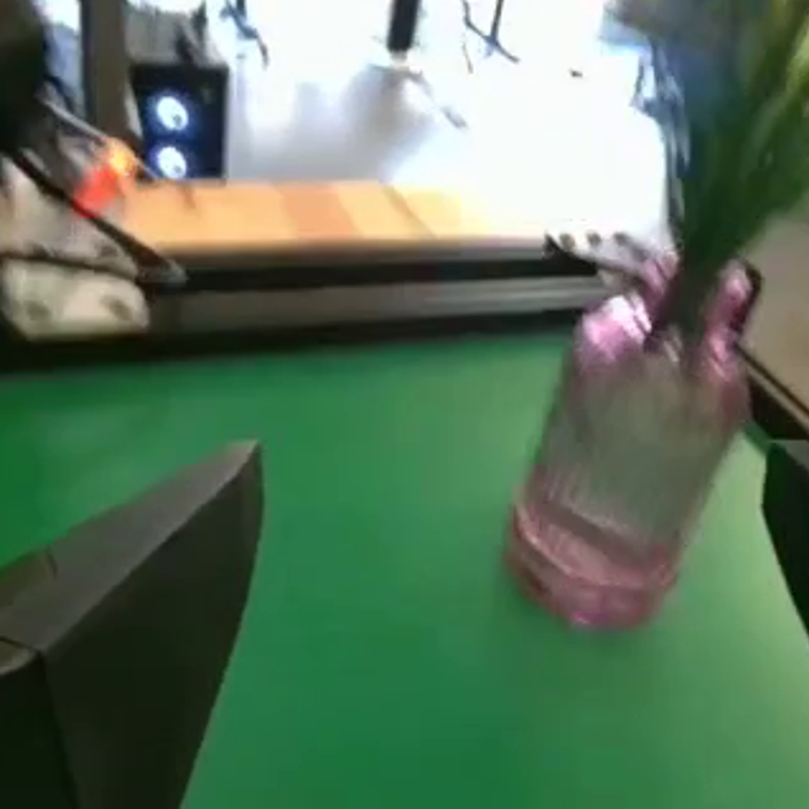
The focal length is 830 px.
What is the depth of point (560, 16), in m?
4.187
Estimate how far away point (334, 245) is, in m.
0.450
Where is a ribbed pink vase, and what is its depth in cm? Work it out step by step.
Pixel: (649, 410)
Edge pixels: (553, 409), (719, 467)
Size in pixels = √((719 − 553)² + (467 − 409)²) = 176 px
Real size ≈ 5.4 cm
Distance from the camera = focal length × real size ÷ size in pixels = 830 × 5.4 ÷ 176 = 25.5 cm
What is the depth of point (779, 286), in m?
2.601
